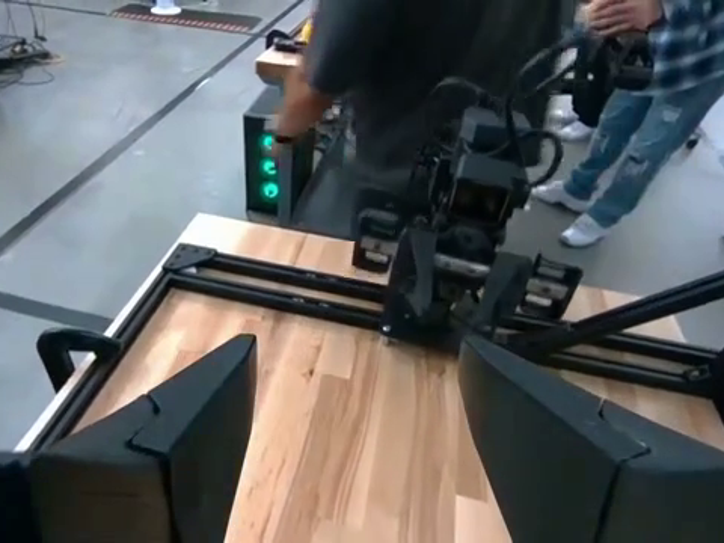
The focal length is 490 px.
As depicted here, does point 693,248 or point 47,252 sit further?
point 693,248

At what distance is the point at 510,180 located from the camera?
0.39 m

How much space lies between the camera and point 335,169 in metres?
2.47

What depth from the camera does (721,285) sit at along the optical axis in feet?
1.80

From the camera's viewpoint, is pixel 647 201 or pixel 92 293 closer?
pixel 92 293

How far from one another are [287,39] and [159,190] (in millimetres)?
1202

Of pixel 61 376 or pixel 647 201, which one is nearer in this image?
pixel 61 376

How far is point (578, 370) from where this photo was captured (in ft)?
2.17

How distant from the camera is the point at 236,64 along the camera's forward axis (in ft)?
12.99

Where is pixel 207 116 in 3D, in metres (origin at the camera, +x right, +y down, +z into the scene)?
(-1.034, -1.032, 3.187)

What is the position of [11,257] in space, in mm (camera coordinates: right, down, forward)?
(-1540, -63, 2012)

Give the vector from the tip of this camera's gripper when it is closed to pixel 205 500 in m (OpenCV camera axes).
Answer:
(-0.025, 0.015, -0.038)

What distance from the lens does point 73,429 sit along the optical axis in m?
0.50

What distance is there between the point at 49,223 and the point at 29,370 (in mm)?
893

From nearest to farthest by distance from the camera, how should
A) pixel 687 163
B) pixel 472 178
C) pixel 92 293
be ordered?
pixel 472 178
pixel 92 293
pixel 687 163

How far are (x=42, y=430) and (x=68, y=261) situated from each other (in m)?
1.83

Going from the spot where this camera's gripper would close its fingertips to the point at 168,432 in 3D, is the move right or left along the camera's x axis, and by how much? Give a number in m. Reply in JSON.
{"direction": "left", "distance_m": 0.026}

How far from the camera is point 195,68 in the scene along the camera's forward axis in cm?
380.1

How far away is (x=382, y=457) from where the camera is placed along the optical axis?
0.53 meters

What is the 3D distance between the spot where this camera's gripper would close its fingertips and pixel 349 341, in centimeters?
55.0

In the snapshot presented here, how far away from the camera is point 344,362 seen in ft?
2.06

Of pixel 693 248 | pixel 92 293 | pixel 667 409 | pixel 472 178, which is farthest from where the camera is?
pixel 693 248

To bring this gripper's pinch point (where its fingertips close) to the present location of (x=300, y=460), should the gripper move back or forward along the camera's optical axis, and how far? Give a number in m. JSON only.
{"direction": "forward", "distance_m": 0.408}

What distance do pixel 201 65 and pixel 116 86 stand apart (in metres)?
0.73

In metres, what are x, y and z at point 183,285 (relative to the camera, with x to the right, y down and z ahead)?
(-0.260, 0.021, 0.690)

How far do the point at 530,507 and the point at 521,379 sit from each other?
2.0 centimetres

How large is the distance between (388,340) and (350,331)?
0.05 m
